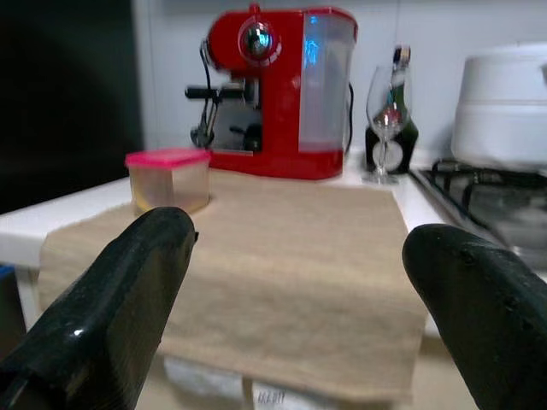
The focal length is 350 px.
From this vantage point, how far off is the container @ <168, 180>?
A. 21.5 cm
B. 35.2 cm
B

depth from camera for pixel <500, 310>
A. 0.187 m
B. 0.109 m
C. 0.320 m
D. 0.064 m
D

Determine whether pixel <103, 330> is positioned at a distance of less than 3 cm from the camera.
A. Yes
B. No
B

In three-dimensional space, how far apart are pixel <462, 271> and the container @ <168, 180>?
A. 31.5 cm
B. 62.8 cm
A

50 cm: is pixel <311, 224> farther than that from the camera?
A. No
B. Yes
A

